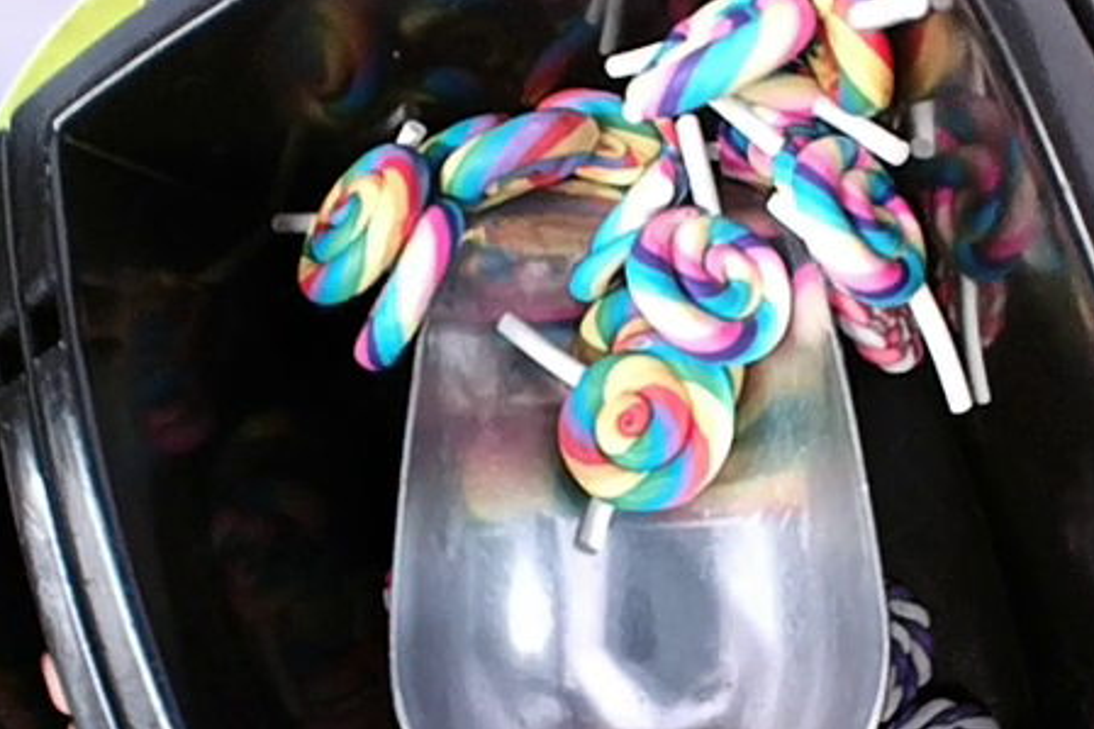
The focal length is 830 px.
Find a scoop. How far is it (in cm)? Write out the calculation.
Pixel: (646, 710)
Edges: (393, 627), (885, 627)
Size in the image = 885 - 393 = 492 px
Real size ≈ 5.8 cm
Depth = focal length · real size / size in the image = 830 · 5.8 / 492 = 9.8 cm
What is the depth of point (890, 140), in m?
0.102
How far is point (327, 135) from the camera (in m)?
0.113
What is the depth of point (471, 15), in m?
0.099
